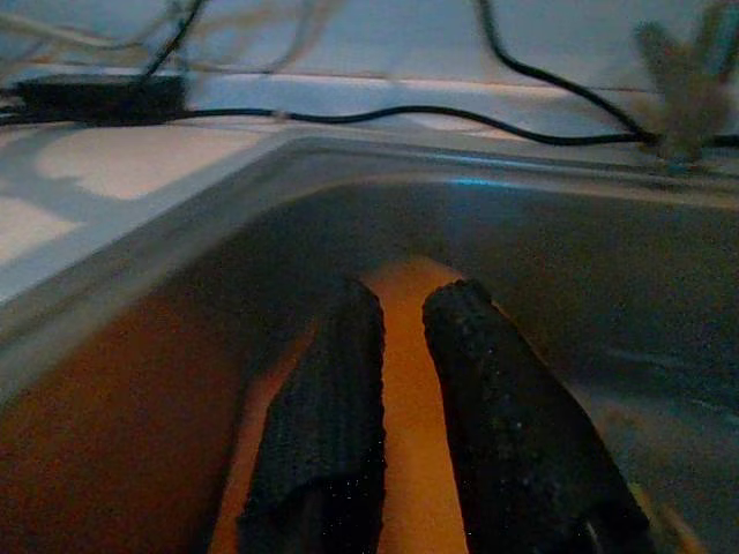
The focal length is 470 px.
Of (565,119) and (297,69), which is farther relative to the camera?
(297,69)

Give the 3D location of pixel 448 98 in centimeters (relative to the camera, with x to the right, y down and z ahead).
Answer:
(6.3, -13.7, 36.2)

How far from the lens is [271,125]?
0.391 metres

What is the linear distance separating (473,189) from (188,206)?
17.2cm

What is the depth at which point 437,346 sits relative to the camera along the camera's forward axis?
8.4 centimetres

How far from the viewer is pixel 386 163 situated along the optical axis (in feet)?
1.028

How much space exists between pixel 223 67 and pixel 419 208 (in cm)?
24.1

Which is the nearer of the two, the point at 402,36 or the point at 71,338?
the point at 71,338

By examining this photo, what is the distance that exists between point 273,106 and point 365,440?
387mm

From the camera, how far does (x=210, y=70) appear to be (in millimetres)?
413

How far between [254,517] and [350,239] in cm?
24.5

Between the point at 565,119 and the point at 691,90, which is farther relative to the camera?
the point at 565,119

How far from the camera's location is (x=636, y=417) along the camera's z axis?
0.325 m

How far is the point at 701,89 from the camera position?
0.804 ft

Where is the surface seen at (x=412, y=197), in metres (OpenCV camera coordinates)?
(0.029, -0.049, 0.302)

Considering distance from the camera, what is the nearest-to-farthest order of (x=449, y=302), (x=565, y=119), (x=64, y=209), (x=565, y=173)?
(x=449, y=302)
(x=64, y=209)
(x=565, y=173)
(x=565, y=119)

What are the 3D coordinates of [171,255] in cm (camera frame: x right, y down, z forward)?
(-8.7, -0.7, 20.3)

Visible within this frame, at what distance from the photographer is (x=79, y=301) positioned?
168mm

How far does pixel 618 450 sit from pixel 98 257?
0.336m

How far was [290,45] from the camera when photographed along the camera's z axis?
0.389 meters

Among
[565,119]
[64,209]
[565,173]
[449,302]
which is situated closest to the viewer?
[449,302]

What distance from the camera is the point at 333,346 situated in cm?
7.4

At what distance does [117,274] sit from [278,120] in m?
0.247
